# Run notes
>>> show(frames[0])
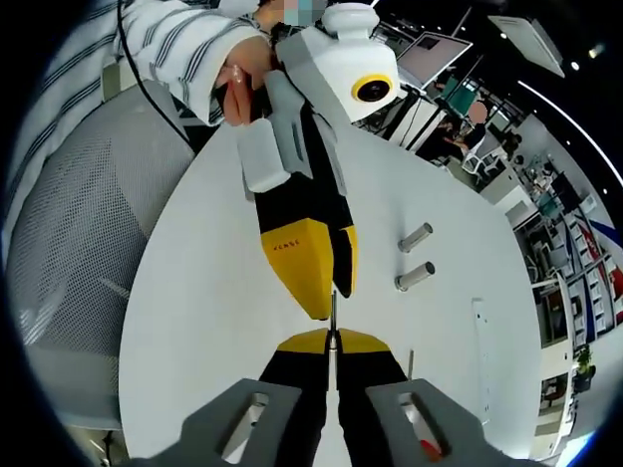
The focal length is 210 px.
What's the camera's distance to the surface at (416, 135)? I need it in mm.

It's roughly 1684 mm from the lens.

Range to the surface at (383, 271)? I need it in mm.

Estimated at 299 mm.

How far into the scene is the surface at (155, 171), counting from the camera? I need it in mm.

Roughly 243 mm from the viewpoint.

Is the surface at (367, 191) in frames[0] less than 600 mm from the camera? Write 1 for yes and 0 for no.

1

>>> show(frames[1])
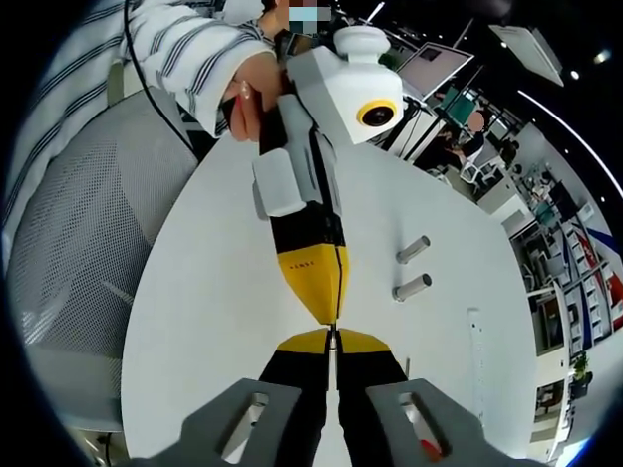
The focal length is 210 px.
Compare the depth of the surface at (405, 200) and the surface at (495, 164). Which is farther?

The surface at (495, 164) is further away.

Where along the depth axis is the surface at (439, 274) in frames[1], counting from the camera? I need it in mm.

362 mm.

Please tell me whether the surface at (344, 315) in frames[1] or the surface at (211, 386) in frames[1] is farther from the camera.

That's the surface at (344, 315) in frames[1].

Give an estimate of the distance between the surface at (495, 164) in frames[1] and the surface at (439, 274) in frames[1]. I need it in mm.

I get 3519 mm.

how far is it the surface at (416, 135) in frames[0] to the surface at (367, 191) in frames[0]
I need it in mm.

Straight line: 1792 mm.

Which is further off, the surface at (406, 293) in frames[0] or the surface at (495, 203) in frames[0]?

The surface at (495, 203) in frames[0] is deeper.

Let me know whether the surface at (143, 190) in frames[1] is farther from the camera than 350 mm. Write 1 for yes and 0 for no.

0

